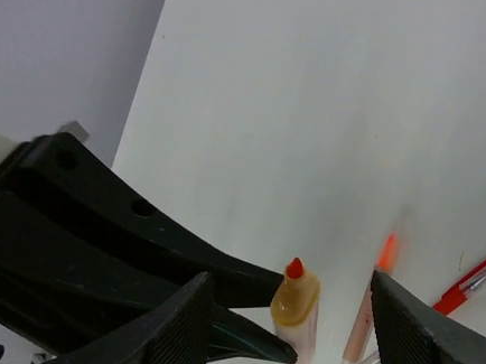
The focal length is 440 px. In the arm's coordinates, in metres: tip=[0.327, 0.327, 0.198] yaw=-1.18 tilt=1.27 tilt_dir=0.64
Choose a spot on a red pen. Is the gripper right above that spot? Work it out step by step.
Red pen: pixel (476, 281)
Where the gripper would land: (293, 284)
Error right in the image: about 0.013 m
Error up in the image: about 0.025 m
Image right, in the arm's axes = (cos(yaw), sin(yaw)) = (cos(-1.18), sin(-1.18)) = (0.381, -0.925)
Image up, in the arm's axes = (-sin(yaw), cos(yaw)) = (0.925, 0.381)
Move = error right * image right + error up * image up = 0.013 * (0.381, -0.925) + 0.025 * (0.925, 0.381) = (0.028, -0.002) m
Target = tip + move = (0.327, 0.327) + (0.028, -0.002) = (0.355, 0.325) m
Length of the move = sqrt(0.028^2 + (-0.002)^2) = 0.028 m
Lined up (within 0.02 m)? 0.028 >= 0.02, so no
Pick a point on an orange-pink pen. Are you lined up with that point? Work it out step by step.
Orange-pink pen: pixel (363, 324)
Where the gripper would land: (293, 284)
Error right in the image: about -0.073 m (measured in the arm's xy plane; from this camera angle, the point appears right of the landing spot)
Error up in the image: about 0.003 m
Image right, in the arm's axes = (cos(yaw), sin(yaw)) = (cos(-1.18), sin(-1.18)) = (0.381, -0.925)
Image up, in the arm's axes = (-sin(yaw), cos(yaw)) = (0.925, 0.381)
Move = error right * image right + error up * image up = -0.073 * (0.381, -0.925) + 0.003 * (0.925, 0.381) = (-0.025, 0.069) m
Target = tip + move = (0.327, 0.327) + (-0.025, 0.069) = (0.302, 0.396) m
Length of the move = sqrt((-0.025)^2 + 0.069^2) = 0.073 m
Lined up (within 0.02 m)? 0.073 >= 0.02, so no
